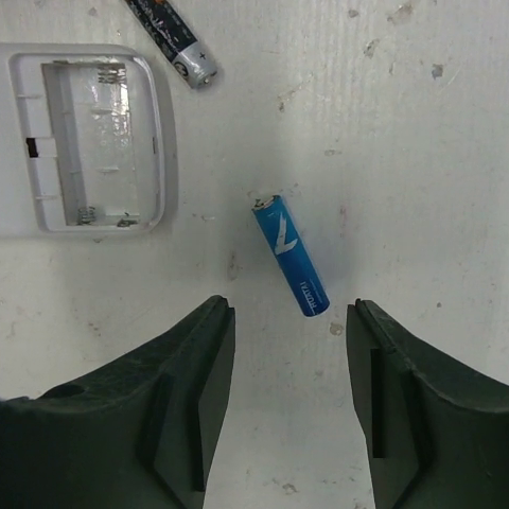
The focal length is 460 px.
Scanning this photo from bottom to top, which do you reach first, the dark battery at 181,48 or the blue battery at 273,214?
the blue battery
Passing an item from the spot of the dark battery at 181,48 to the spot of the blue battery at 273,214, which image direction does it move: right or left?
right
A tight bounding box around the blue battery at 273,214 must grow to also include the dark battery at 181,48. Which side edge has to be pushed outward, the right or left one?
left
